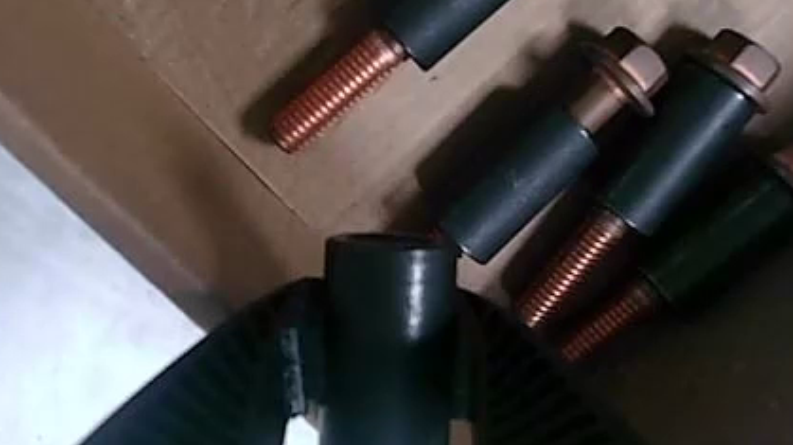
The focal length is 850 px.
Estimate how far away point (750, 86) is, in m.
0.159
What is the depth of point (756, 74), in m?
0.160
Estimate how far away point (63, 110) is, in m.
0.130
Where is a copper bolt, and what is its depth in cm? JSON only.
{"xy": [371, 59], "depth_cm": 15.8}
